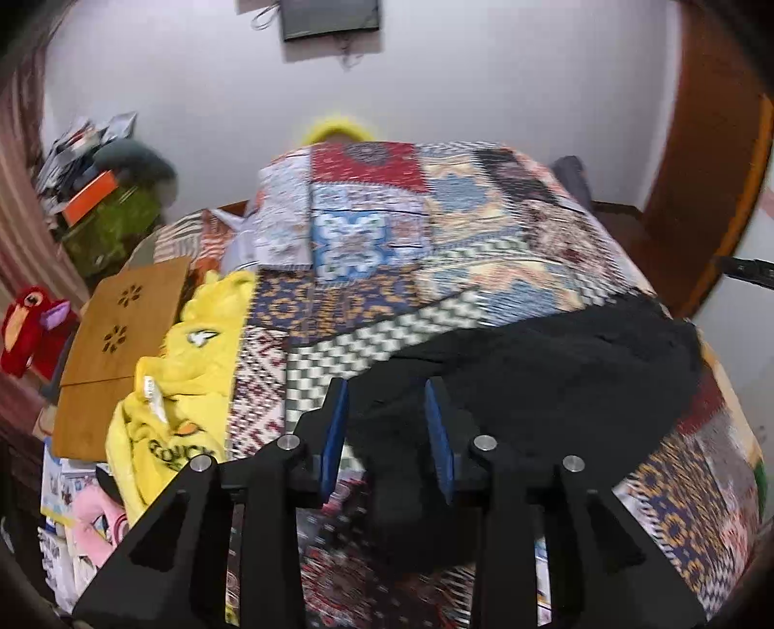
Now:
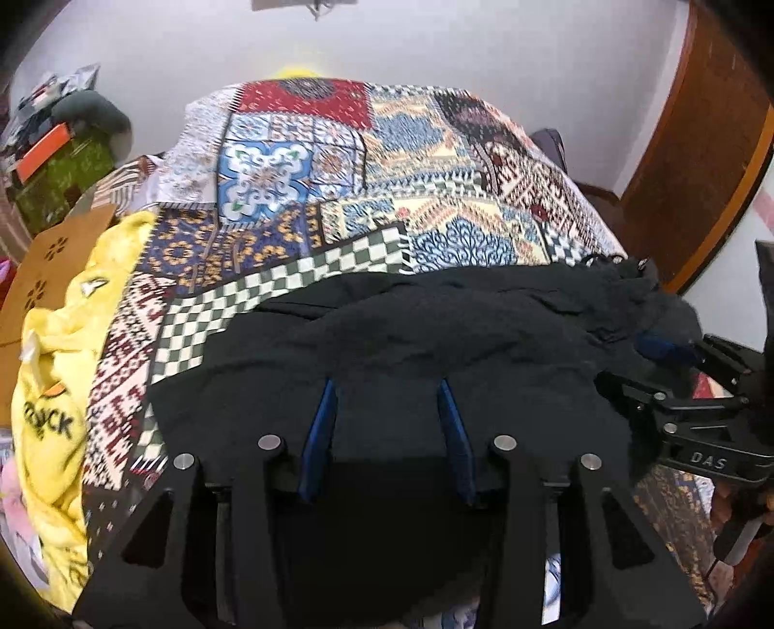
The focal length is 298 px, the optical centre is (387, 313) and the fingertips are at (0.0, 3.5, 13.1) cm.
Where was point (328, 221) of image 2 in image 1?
[421, 286]
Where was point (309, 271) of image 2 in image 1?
[409, 325]
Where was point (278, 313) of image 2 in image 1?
[415, 359]
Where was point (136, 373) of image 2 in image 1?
[272, 410]
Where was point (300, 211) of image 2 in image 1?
[397, 277]
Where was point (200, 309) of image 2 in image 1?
[319, 356]
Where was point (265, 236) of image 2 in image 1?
[370, 297]
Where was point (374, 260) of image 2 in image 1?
[460, 315]
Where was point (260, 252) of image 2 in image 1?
[368, 310]
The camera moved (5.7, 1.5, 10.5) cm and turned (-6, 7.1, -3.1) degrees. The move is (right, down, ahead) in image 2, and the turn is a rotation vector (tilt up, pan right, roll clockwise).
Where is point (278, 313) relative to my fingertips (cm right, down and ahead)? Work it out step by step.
Same point in image 1: (415, 359)
Lens distortion: small
With the camera's turn undone = (415, 359) rotated by (6, -7.1, 3.1) degrees = (376, 328)
Shift in x = 376 − 278 = 98 px
Pixels from centre = 376 − 387 = -11 px
Depth = (focal length × move right − pixels from centre × move ahead) / shift = (298 × 5.7 − (-11) × 10.5) / 98 = (1698.6 − (-115.5)) / 98 = 1814.1 / 98 = 18.5 cm
Right of the camera ≈ -7.1 cm
Down from the camera ≈ 0.0 cm
From the fingertips = (right, down, depth) − fingertips = (-7.1, 0.0, 18.5) − (0.0, 3.5, 13.1) = (-7.1, -3.5, 5.4) cm
Between the fingers? no
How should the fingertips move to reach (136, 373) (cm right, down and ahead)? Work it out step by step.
Same point in image 1: (272, 410)
Lens distortion: too large to triangulate
Estimated depth ≈ 20.1 cm
Right of the camera ≈ -23.6 cm
Down from the camera ≈ 5.7 cm
From the fingertips = (right, down, depth) − fingertips = (-23.6, 5.7, 20.1) − (0.0, 3.5, 13.1) = (-23.6, 2.2, 7.0) cm
Between the fingers? no
